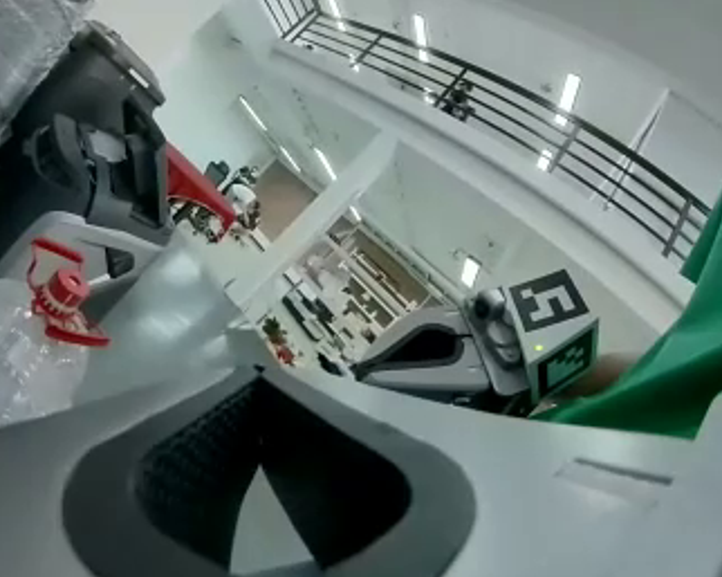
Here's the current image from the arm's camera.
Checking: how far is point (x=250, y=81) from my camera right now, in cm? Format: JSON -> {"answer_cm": 510.9}
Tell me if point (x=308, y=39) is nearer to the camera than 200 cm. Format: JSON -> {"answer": false}
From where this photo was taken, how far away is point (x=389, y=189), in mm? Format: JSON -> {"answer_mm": 5466}
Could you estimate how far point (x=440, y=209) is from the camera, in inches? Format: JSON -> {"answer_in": 187.8}
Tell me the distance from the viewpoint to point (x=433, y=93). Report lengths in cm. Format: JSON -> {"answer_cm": 341.4}
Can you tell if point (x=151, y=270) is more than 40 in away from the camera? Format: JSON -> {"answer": true}
